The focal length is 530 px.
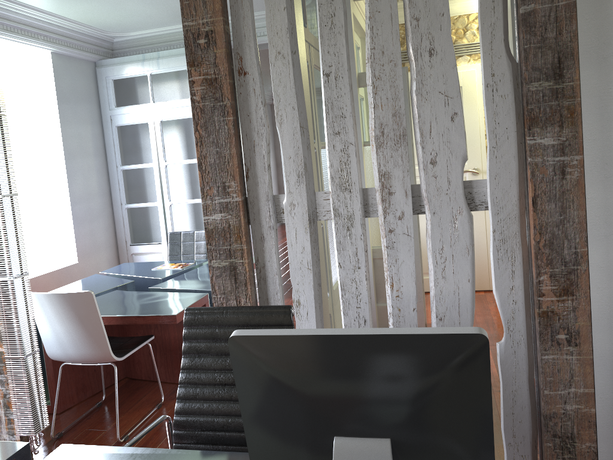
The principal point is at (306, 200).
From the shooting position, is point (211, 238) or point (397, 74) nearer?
point (397, 74)

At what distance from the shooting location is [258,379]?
1023mm

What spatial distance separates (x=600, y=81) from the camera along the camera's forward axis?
1821 millimetres

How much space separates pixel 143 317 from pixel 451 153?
7.22ft

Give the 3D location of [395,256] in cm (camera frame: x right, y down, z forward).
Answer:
(35, 22, 209)

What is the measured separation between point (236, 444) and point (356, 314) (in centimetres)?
67

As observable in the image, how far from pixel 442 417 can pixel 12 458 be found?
4.44 feet

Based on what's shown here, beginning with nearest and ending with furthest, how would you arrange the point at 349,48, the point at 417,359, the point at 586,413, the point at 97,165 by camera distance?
the point at 417,359 < the point at 586,413 < the point at 349,48 < the point at 97,165

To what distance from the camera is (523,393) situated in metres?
2.03

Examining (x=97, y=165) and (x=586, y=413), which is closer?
(x=586, y=413)

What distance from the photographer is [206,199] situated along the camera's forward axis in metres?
2.20

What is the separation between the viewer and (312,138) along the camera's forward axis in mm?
2552

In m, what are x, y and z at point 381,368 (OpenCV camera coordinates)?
(0.14, 0.30, 0.96)

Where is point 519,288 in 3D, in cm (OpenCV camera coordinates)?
(80, 33, 199)

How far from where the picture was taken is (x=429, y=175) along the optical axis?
2.03m

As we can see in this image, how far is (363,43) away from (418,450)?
4853mm

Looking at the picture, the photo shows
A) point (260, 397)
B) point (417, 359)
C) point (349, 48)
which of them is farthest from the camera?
point (349, 48)

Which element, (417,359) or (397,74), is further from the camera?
(397,74)

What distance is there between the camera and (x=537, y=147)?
1.89 metres

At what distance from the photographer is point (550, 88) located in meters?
1.86

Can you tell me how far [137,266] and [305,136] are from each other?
3368 mm

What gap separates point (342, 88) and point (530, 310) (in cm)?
111

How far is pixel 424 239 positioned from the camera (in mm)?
5504
